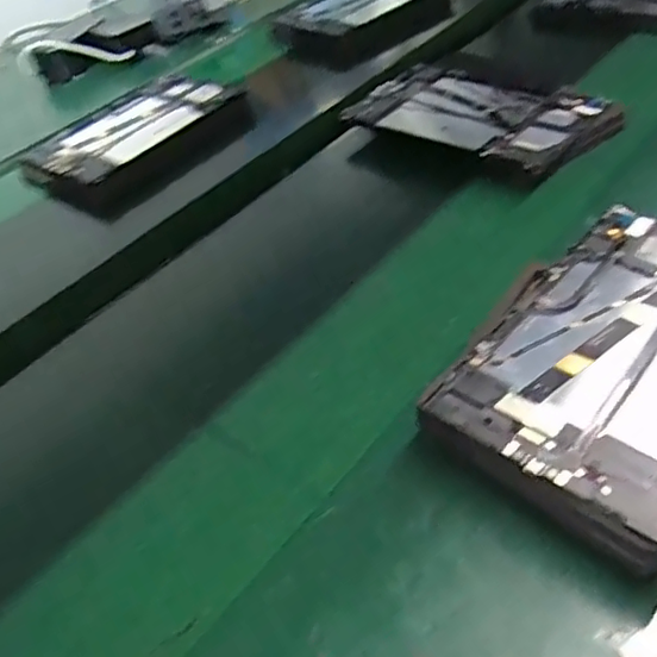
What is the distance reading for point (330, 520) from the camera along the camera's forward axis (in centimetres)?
42.0

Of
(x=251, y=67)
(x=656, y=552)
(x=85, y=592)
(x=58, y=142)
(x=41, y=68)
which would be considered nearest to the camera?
(x=656, y=552)

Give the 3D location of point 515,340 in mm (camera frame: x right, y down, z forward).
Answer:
(118, 8, 434)

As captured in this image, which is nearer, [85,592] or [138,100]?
[85,592]

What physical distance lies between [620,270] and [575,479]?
174 mm

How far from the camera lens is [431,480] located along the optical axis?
1.398 ft

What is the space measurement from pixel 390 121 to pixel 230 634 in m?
0.564

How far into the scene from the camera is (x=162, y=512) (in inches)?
17.81

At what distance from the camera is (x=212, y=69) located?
1.138 m

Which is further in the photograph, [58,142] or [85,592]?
[58,142]

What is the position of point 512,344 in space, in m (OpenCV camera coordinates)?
(0.116, 0.010, 0.434)

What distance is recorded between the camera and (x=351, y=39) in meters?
1.062

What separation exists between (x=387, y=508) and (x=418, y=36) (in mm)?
849

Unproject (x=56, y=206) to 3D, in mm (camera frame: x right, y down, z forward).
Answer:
(-329, -148, 833)

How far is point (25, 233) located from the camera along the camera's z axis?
0.822m

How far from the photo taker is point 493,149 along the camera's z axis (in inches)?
25.41

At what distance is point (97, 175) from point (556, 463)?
585 millimetres

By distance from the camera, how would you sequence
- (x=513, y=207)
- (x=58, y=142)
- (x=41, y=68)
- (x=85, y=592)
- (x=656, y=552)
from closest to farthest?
(x=656, y=552), (x=85, y=592), (x=513, y=207), (x=58, y=142), (x=41, y=68)

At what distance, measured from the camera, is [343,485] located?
0.437 meters

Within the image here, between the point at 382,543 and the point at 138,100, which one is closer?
the point at 382,543

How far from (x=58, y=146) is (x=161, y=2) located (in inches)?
14.45

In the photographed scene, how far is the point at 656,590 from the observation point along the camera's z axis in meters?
0.347

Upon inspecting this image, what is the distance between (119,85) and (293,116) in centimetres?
29.9
